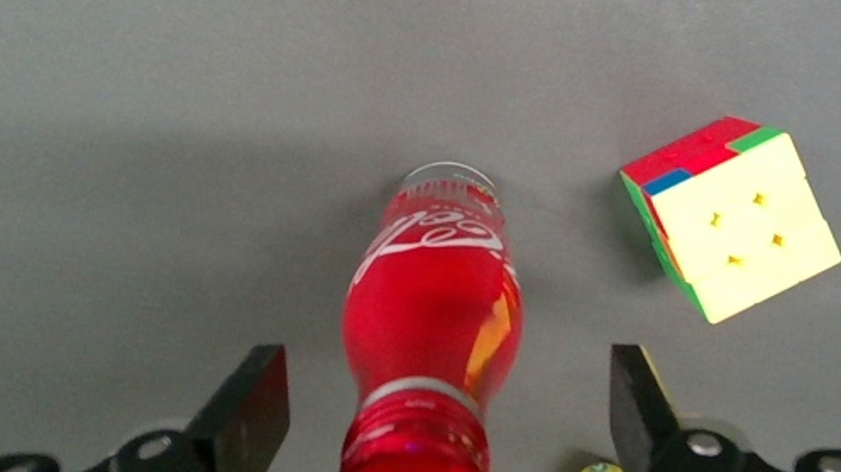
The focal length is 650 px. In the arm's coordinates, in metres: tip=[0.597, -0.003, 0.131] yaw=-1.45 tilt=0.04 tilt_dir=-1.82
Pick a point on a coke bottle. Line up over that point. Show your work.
Coke bottle: at (432, 369)
Going straight down, the gripper lands at: (440, 365)
Error right in the image ~ -0.001 m
Error up in the image ~ 0.006 m
Image right, in the arm's axes = (cos(yaw), sin(yaw)) = (cos(-1.45), sin(-1.45)) = (0.121, -0.993)
Image up, in the arm's axes = (-sin(yaw), cos(yaw)) = (0.993, 0.121)
Move = error right * image right + error up * image up = -0.001 * (0.121, -0.993) + 0.006 * (0.993, 0.121) = (0.006, 0.002) m
Target = tip + move = (0.597, -0.003) + (0.006, 0.002) = (0.603, -0.001) m
Length of the move = sqrt(0.006**2 + 0.002**2) = 0.006 m
Lined up to begin with (within 0.02 m)? 0.006 < 0.02, so yes
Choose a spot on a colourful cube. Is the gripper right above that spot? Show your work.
Colourful cube: at (731, 219)
Going straight down, the gripper lands at: (440, 365)
Error right in the image ~ 0.105 m
Error up in the image ~ 0.010 m
Image right, in the arm's axes = (cos(yaw), sin(yaw)) = (cos(-1.45), sin(-1.45)) = (0.121, -0.993)
Image up, in the arm's axes = (-sin(yaw), cos(yaw)) = (0.993, 0.121)
Move = error right * image right + error up * image up = 0.105 * (0.121, -0.993) + 0.010 * (0.993, 0.121) = (0.023, -0.103) m
Target = tip + move = (0.597, -0.003) + (0.023, -0.103) = (0.620, -0.106) m
Length of the move = sqrt(0.023**2 + (-0.103)**2) = 0.106 m
Lined up (within 0.02 m)? 0.106 >= 0.02, so no
